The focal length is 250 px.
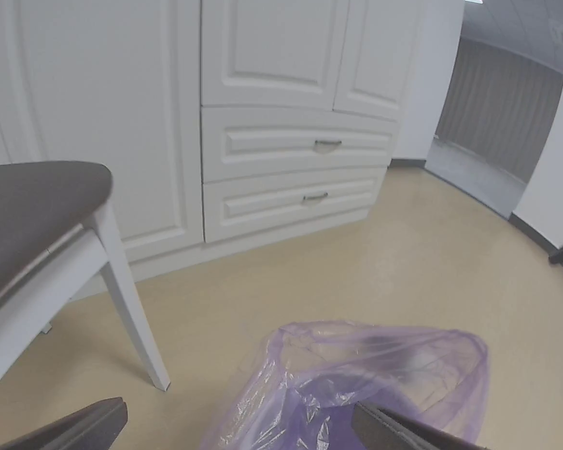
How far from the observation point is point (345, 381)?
0.260 meters

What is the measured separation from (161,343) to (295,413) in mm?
405

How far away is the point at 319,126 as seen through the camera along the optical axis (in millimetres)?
739

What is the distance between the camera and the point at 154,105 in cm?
45.7

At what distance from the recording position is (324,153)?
2.632 ft

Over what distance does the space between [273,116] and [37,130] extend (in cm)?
52.0

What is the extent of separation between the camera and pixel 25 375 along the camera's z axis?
309mm

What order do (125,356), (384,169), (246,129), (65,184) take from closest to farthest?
(65,184) → (125,356) → (246,129) → (384,169)

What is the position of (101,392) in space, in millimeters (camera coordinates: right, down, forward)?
(-364, 330, 347)

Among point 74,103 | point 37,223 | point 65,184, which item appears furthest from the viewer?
point 74,103

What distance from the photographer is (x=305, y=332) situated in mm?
239

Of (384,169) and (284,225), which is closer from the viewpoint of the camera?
(284,225)

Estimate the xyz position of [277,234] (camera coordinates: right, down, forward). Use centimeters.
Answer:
(-1.4, 3.3, 88.7)

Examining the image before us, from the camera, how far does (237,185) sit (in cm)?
67.5

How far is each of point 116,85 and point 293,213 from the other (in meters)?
0.622

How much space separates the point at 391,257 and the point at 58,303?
1009mm

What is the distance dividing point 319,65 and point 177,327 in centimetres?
76.9

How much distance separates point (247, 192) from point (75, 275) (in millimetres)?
555

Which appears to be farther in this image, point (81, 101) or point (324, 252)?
point (324, 252)

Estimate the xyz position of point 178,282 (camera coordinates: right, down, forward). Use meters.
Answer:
(-0.295, 0.159, 0.664)

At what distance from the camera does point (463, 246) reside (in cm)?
118.6

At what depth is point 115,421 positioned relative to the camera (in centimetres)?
5.9

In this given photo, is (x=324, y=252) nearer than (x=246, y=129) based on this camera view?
No
